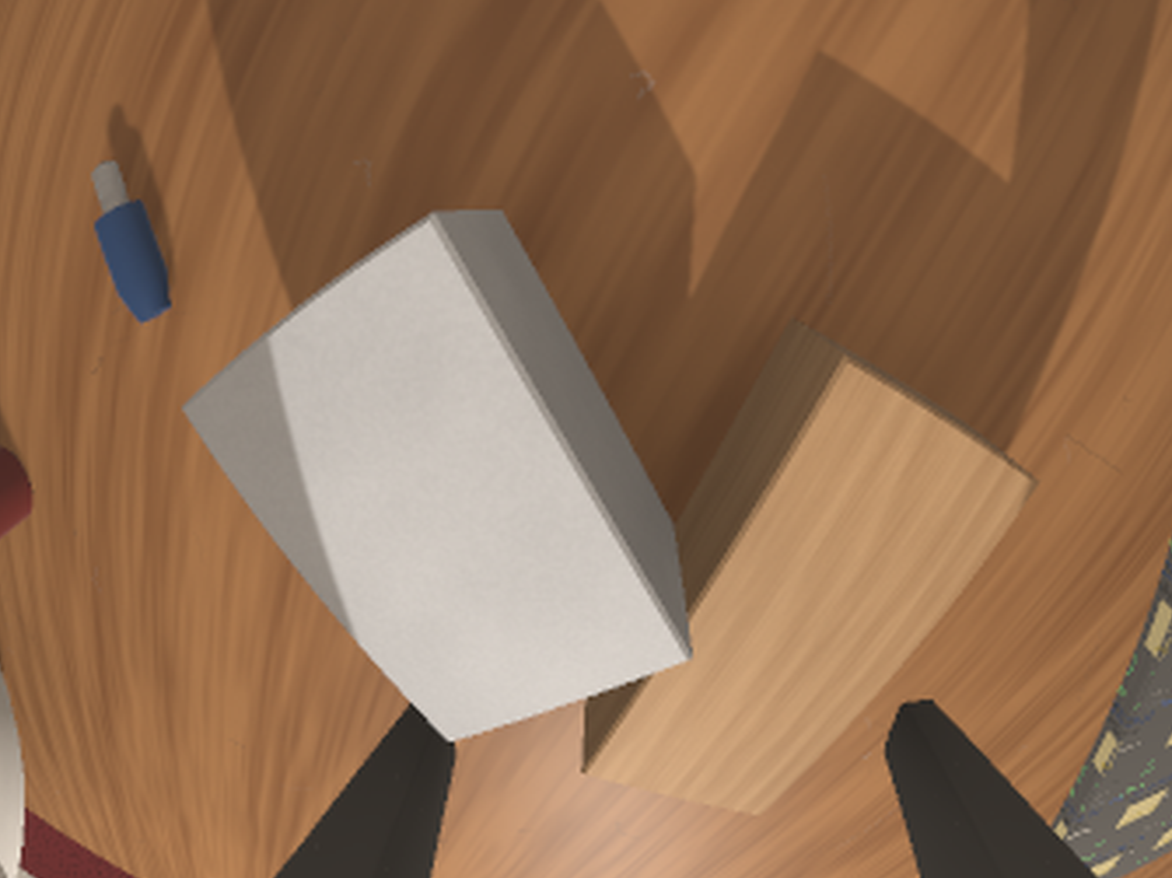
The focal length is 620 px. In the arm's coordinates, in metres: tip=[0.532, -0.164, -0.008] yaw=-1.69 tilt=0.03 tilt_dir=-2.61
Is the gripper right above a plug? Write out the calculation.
Plug: at (131, 246)
Spot straight below the gripper: (671, 674)
Offset right in the image ≈ -0.096 m
Offset up in the image ≈ 0.097 m
Image right, in the arm's axes = (cos(yaw), sin(yaw)) = (cos(-1.69), sin(-1.69)) = (-0.119, -0.993)
Image up, in the arm's axes = (-sin(yaw), cos(yaw)) = (0.993, -0.119)
Move = offset right · image right + offset up · image up = -0.096 · (-0.119, -0.993) + 0.097 · (0.993, -0.119) = (0.108, 0.084) m
Goal = tip + move = (0.532, -0.164) + (0.108, 0.084) = (0.640, -0.080) m
Distance to move = √(0.108² + 0.084²) = 0.137 m
Lined up (within 0.02 m)? 0.137 ≥ 0.02, so no
